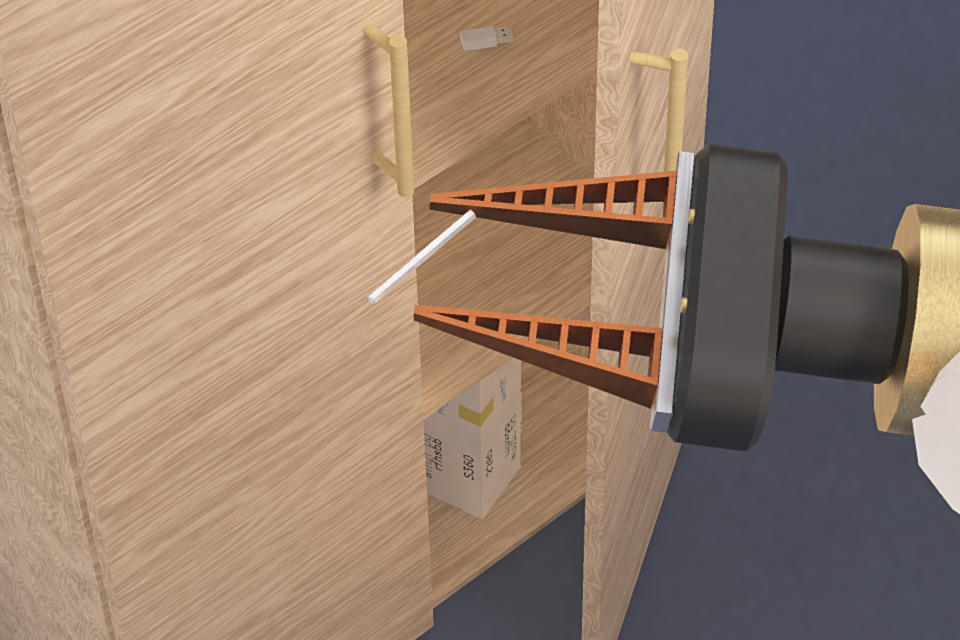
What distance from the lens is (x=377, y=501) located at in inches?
78.29

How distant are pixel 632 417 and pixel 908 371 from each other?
3.699 feet

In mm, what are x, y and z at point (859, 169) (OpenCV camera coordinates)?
(364, -144, 2510)

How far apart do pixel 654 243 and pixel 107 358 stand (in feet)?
2.686

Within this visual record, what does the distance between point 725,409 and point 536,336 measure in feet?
0.231

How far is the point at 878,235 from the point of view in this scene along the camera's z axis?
2454 mm

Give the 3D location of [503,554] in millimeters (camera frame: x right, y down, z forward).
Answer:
(20, 199, 2218)

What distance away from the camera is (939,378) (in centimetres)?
83.5

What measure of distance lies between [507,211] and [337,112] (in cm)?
79.6

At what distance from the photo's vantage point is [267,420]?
1.818 m

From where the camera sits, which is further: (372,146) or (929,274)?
(372,146)

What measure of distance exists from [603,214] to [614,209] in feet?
2.635

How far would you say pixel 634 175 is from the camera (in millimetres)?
885

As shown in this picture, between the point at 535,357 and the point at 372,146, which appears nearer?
the point at 535,357

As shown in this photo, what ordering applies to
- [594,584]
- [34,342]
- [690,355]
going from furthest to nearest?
[594,584]
[34,342]
[690,355]

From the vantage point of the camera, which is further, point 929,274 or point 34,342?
point 34,342

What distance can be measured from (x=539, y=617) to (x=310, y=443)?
38.5cm

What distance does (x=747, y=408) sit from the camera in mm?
836

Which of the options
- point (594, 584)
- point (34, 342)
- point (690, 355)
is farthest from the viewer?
point (594, 584)

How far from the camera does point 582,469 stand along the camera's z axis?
2.271 m

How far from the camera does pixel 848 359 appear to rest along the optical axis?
857mm

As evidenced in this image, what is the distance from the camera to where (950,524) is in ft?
7.338

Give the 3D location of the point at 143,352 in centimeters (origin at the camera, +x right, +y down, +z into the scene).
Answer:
(-21.5, 2.1, 167.3)
